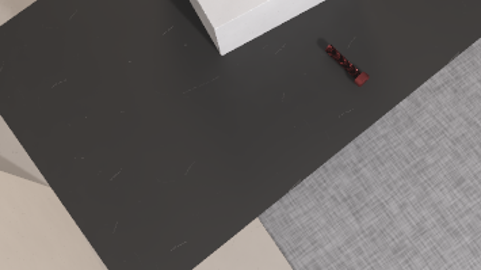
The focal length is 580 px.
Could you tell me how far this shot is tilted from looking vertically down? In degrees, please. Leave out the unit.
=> 13
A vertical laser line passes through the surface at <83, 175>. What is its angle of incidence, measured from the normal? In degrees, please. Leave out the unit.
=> 0
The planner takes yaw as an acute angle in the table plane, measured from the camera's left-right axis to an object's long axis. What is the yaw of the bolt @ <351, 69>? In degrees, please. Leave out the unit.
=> 47
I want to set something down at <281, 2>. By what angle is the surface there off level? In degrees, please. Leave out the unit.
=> 89
